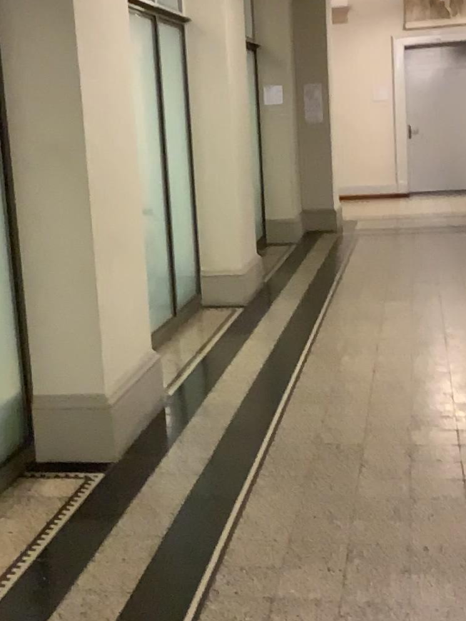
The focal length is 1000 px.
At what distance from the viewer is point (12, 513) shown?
3.77 metres

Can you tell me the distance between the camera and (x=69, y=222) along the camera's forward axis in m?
4.15

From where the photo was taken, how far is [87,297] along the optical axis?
422 centimetres

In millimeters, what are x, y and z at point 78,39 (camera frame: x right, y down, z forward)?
(-645, -1130, 4110)

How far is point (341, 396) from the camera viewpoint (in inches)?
194

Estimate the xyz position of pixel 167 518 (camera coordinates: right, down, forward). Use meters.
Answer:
(-0.24, 0.75, 3.63)

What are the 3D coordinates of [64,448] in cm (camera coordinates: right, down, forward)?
(-72, 58, 428)

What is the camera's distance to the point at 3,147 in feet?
13.7

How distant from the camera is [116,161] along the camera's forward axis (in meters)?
4.46

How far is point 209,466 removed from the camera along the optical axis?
413 cm

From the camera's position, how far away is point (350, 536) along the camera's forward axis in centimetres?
338

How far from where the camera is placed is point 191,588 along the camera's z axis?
309cm
